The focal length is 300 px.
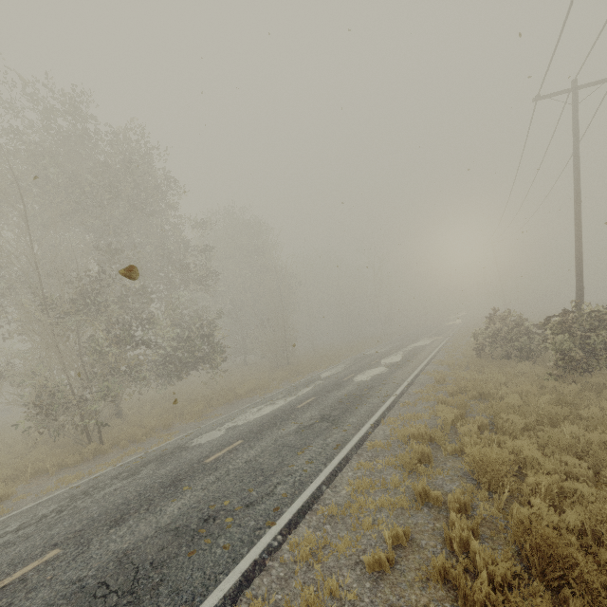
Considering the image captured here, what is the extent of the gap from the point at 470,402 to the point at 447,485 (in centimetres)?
493

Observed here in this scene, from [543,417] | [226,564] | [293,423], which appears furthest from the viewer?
[293,423]

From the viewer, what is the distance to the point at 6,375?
47.9 ft

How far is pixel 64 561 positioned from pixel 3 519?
4.06m

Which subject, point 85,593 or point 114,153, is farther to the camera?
point 114,153

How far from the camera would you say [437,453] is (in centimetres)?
746

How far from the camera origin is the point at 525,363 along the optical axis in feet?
44.5

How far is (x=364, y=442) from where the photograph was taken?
28.6 feet

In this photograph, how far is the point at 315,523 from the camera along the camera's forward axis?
5578 mm

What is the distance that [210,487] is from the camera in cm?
712

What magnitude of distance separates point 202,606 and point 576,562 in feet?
15.5

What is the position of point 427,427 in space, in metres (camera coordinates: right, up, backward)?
(3.75, -3.75, -9.19)

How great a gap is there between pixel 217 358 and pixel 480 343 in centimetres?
1483

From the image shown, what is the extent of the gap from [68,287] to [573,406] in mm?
20643

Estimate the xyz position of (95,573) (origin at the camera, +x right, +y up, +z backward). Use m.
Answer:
(-3.34, -4.32, -4.86)

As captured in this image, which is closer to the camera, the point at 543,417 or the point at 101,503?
the point at 101,503

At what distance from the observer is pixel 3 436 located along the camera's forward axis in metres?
16.7

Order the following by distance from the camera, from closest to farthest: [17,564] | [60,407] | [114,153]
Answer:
[17,564] → [60,407] → [114,153]

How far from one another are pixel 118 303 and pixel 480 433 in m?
15.7

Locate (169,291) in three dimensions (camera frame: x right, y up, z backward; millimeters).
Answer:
(-9148, 808, -20688)

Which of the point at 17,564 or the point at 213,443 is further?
the point at 213,443

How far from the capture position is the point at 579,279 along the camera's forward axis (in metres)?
13.0

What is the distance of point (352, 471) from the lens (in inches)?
283
